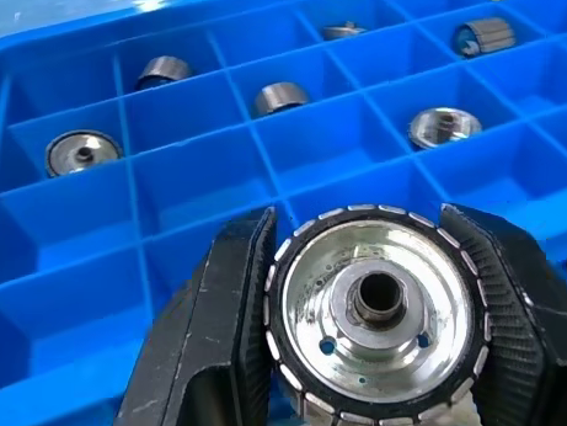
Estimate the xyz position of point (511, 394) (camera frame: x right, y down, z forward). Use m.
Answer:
(0.031, 0.025, 0.067)

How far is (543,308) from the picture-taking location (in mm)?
64

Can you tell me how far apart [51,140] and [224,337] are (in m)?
0.189

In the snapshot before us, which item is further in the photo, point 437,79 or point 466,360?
point 437,79

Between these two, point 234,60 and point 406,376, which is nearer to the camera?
point 406,376

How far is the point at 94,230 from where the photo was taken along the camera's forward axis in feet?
0.700

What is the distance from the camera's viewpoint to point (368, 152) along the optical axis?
22.9 cm

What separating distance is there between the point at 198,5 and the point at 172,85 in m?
0.057

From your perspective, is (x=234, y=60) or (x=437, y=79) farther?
(x=234, y=60)

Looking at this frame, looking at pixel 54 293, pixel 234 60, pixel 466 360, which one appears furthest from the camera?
pixel 234 60

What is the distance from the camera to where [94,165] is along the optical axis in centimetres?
19.6

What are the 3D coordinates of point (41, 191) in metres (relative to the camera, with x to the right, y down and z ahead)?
(-0.096, -0.009, 0.194)

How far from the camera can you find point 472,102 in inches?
8.89

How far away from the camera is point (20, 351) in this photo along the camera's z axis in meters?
0.173

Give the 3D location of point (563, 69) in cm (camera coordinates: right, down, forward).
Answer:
(14.1, -7.2, 23.4)

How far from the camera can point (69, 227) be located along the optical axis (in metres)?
0.208

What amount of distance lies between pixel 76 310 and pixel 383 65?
0.621 feet

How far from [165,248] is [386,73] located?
15.9 centimetres

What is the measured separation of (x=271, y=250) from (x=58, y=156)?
165 millimetres

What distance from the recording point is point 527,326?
0.206ft

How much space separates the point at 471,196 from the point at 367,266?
152 millimetres

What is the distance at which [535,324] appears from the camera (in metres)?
0.062

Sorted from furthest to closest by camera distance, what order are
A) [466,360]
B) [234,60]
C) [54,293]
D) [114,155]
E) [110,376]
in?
1. [234,60]
2. [114,155]
3. [54,293]
4. [110,376]
5. [466,360]
